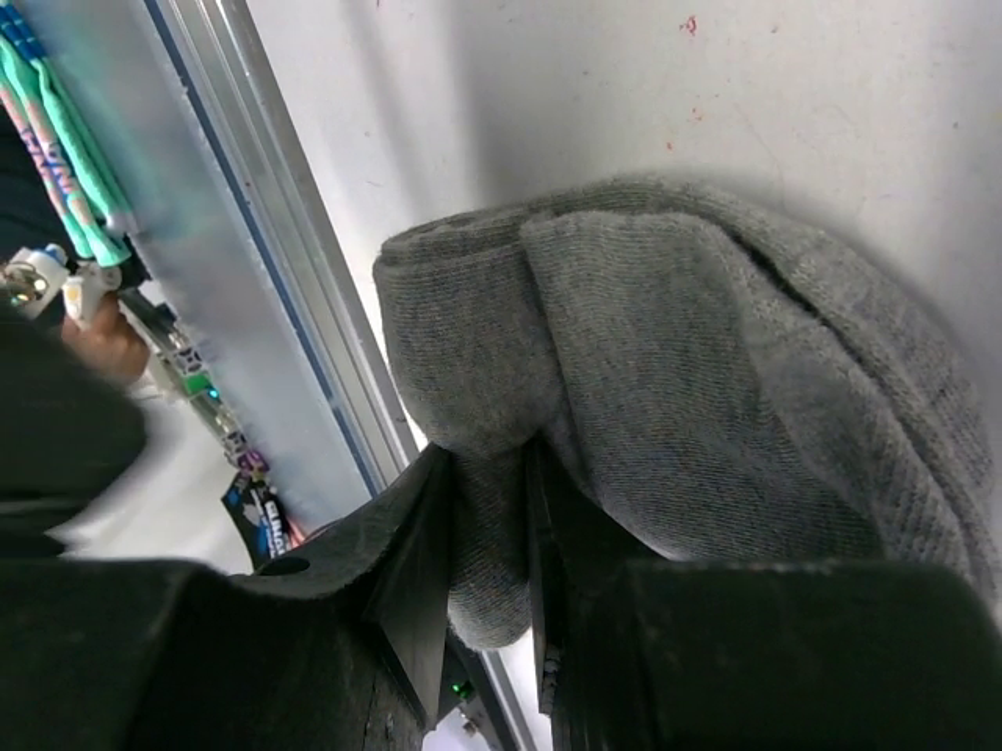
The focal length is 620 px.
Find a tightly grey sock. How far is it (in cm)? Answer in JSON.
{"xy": [753, 399], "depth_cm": 9.6}
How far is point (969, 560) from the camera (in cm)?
7.9
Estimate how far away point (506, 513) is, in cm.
13.3
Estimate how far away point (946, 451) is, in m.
0.076
